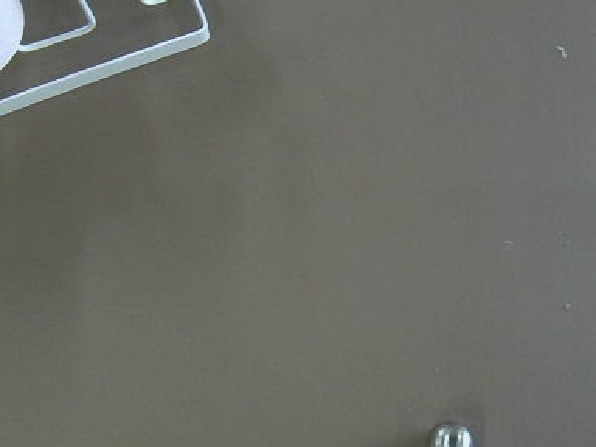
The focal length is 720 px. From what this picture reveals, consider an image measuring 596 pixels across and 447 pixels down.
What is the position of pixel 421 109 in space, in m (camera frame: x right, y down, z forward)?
(0.072, -0.066, 0.424)

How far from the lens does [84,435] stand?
0.376m

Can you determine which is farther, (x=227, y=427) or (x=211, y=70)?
(x=211, y=70)

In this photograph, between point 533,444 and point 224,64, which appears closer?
point 533,444

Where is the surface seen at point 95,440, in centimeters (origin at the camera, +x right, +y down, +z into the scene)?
(-10.5, 11.3, 37.6)

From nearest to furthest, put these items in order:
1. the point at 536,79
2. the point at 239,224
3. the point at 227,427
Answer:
the point at 227,427, the point at 239,224, the point at 536,79

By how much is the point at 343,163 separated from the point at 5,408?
22.3 centimetres

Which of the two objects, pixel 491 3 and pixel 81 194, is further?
pixel 491 3

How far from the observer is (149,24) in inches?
16.80

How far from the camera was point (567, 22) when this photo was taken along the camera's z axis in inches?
17.35

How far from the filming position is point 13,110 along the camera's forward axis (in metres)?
0.412

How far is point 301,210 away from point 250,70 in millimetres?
86

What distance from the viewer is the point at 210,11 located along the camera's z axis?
431mm

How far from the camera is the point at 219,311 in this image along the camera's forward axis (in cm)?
39.3

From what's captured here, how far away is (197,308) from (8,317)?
98mm

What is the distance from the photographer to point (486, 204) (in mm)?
413

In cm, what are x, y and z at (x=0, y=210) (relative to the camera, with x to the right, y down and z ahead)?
(-15.9, -0.7, 40.0)

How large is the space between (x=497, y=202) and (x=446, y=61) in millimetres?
90

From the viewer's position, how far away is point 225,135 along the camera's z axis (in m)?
0.415

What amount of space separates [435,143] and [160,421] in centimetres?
21.8

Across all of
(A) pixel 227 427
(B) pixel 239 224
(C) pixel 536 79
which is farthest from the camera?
(C) pixel 536 79

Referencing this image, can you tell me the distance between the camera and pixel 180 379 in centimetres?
38.4
